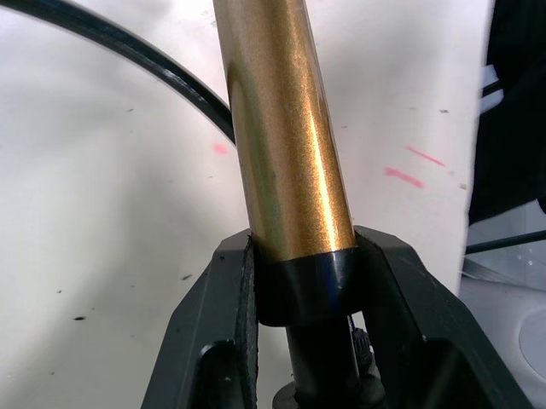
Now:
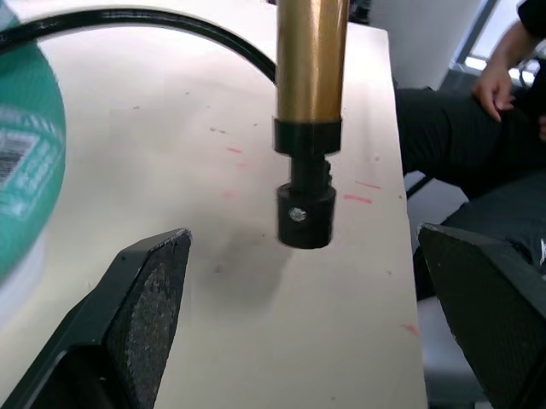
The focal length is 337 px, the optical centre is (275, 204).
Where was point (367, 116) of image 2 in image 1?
[444, 33]
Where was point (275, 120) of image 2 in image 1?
moved
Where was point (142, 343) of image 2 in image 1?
on the gripper
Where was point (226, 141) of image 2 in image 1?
hidden
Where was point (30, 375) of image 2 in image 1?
on the gripper
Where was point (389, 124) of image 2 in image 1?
[472, 52]
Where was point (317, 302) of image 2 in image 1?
hidden
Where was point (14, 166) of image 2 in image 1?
out of view
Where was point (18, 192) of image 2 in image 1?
out of view
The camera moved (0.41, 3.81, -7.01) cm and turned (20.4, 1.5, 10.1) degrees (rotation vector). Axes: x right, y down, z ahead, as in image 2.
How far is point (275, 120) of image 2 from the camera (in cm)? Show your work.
Match in image 1: it moved, so can't triangulate
Depth by eye ≈ 13.4 cm
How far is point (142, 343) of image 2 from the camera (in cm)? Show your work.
Match in image 1: it moves with the camera, so can't triangulate
Depth by eye ≈ 6.6 cm
